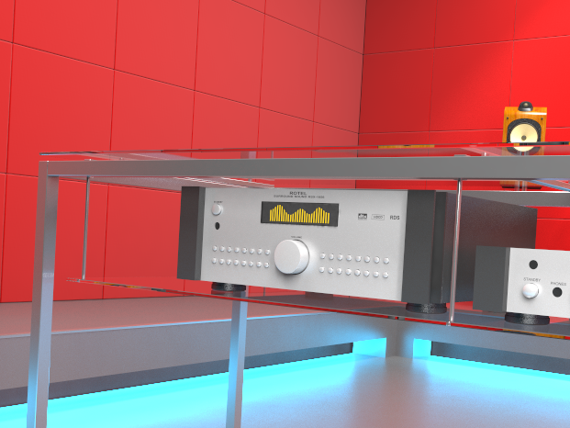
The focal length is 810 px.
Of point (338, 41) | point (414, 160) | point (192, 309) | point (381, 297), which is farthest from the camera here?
point (338, 41)

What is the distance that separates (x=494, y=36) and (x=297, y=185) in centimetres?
141

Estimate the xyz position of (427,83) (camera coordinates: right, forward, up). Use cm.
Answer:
(86, 492, 79)

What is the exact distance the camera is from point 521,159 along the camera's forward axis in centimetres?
90

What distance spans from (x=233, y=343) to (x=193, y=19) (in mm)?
2506

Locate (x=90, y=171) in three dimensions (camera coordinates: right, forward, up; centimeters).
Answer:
(-31, 134, 7)

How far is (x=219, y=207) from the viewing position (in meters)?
1.22

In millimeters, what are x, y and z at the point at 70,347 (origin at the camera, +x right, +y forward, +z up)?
(-645, 2465, -403)

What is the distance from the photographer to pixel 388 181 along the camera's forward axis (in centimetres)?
154

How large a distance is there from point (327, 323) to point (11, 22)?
176 centimetres

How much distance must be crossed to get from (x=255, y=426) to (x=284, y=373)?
97cm

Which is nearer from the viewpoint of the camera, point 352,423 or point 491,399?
point 352,423

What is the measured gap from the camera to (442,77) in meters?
4.86

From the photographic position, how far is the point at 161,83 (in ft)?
12.6

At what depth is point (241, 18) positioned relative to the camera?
4.27 m

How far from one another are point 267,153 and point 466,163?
1.06ft

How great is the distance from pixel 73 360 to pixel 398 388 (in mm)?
1304

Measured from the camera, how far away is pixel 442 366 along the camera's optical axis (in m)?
3.80

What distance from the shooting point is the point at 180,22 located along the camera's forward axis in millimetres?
3923

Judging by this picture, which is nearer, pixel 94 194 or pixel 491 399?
pixel 491 399

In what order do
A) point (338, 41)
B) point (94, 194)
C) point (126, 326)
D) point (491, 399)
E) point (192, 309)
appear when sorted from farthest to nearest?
point (338, 41) → point (94, 194) → point (192, 309) → point (491, 399) → point (126, 326)

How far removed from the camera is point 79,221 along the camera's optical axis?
348 cm

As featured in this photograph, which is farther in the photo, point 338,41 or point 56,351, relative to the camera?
point 338,41
